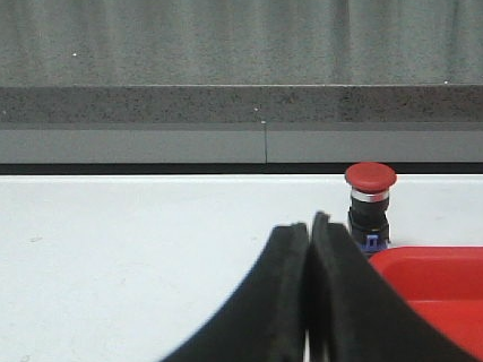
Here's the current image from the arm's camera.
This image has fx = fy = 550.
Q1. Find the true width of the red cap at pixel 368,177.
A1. Something like 3.6 centimetres.

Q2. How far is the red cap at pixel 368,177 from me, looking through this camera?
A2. About 40.6 centimetres.

